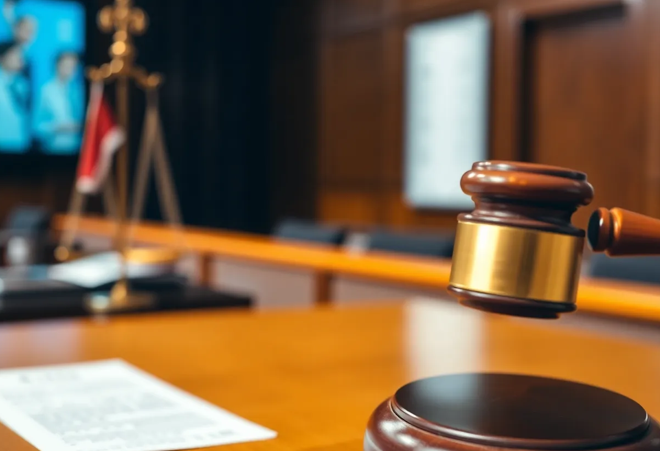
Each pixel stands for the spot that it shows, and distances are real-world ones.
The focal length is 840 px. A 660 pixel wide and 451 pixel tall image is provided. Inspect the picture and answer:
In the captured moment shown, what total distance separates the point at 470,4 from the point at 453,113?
822 millimetres

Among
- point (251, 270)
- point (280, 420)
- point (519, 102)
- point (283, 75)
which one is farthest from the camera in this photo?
point (283, 75)

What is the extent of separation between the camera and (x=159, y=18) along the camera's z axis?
8.28 metres

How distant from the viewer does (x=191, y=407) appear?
2.58ft

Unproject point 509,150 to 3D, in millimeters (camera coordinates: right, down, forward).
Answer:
(1284, -541, 6009)

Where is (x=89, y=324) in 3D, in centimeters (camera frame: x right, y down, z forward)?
(-36, 15, 127)

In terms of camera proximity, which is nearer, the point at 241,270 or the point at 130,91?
the point at 241,270

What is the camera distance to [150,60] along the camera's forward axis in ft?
27.0

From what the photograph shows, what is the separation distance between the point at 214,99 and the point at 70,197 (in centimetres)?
174

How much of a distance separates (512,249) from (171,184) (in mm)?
7956

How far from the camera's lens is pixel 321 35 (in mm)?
7885

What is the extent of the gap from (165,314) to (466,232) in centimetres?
146

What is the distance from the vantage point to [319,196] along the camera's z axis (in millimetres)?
8000

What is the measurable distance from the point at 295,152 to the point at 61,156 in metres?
2.23

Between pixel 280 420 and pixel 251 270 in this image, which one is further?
pixel 251 270

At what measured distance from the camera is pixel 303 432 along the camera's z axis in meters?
0.72

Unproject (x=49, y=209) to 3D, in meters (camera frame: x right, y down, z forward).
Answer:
(-2.65, -0.15, 7.92)

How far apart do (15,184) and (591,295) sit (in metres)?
6.94

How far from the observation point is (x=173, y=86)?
8352 mm

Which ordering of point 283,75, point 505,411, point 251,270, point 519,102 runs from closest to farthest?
1. point 505,411
2. point 251,270
3. point 519,102
4. point 283,75

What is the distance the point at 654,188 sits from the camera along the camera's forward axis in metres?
5.14

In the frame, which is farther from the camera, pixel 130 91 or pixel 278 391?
pixel 130 91

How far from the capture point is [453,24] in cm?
639
